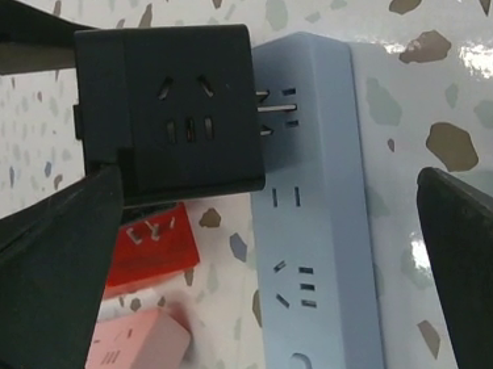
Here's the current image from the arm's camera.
1. Were the photo printed and hung upside down on a wall, which of the pink adapter at column 125, row 360 or the red cube at column 150, row 248 would be seen nearer the ceiling?
The pink adapter
2. Would the red cube at column 150, row 248 have to move leftward in the image to sit directly above or below the light-blue power strip at column 322, row 268?
No
3. Looking from the camera, where would a wedge on the pink adapter at column 125, row 360 stop it from drifting sideways into the light-blue power strip at column 322, row 268, left or right?
Right
4. If a gradient fades the image to black at its top edge, which of the pink adapter at column 125, row 360 or the red cube at column 150, row 248 would be dimmed more?
The red cube
5. To push the red cube at column 150, row 248 off the nearer of the photo's left and right edges, which side of it do I poke, right or left?
Right
